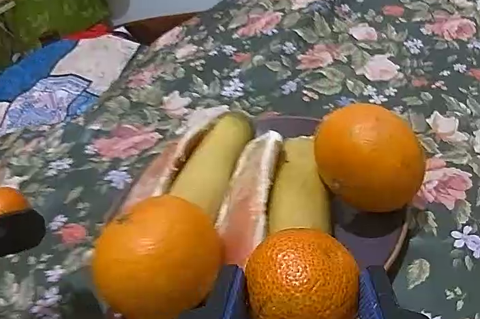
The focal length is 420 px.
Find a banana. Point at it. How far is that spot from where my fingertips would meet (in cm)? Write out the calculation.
Where the fingertips would meet: pixel (300, 293), depth ≈ 12.9 cm
Banana: pixel (301, 200), depth ≈ 22.7 cm
Ahead = object depth - fingertip depth = 22.7 - 12.9 = 9.8 cm
Right of the fingertips ≈ 0.1 cm
Down from the fingertips ≈ -2.4 cm
Straight-line distance = sqrt(ahead^2 + right^2 + down^2) = sqrt(9.8^2 + 0.1^2 + (-2.4)^2) = 10.1 cm
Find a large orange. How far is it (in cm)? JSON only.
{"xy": [157, 261], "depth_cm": 17.4}
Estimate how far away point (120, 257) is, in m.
0.176
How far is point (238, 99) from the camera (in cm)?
40.3
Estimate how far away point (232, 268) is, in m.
0.116
